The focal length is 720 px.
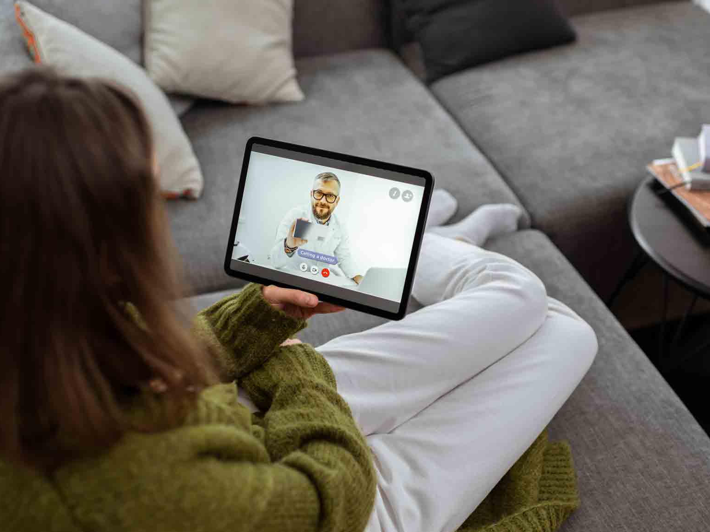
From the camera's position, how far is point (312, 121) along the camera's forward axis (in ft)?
6.17

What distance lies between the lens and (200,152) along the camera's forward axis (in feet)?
5.78

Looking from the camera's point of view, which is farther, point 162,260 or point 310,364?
point 310,364

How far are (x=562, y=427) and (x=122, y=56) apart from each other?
48.4 inches

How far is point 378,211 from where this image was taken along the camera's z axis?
1.08 meters

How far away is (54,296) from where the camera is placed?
599 millimetres

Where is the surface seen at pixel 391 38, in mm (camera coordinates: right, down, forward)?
(115, -719, 2290)

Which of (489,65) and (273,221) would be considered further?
(489,65)

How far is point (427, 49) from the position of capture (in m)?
2.15

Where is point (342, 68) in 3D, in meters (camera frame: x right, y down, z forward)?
(-0.04, -0.58, 2.13)

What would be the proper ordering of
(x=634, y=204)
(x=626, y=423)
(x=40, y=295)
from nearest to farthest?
(x=40, y=295)
(x=626, y=423)
(x=634, y=204)

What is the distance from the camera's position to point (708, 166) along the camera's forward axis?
1.51 meters

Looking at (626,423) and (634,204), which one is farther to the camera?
(634,204)

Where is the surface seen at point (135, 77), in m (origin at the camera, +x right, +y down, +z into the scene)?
(-0.49, -0.42, 1.59)

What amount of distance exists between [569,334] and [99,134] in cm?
86

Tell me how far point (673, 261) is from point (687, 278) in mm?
48

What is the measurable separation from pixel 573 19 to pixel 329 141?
1070mm

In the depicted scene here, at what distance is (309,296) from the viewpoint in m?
1.06

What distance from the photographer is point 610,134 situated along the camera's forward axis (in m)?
1.86

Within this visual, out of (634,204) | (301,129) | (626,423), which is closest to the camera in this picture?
(626,423)

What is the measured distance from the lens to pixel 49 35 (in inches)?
60.3

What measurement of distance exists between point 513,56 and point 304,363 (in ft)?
4.91

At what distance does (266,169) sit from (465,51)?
3.90 feet
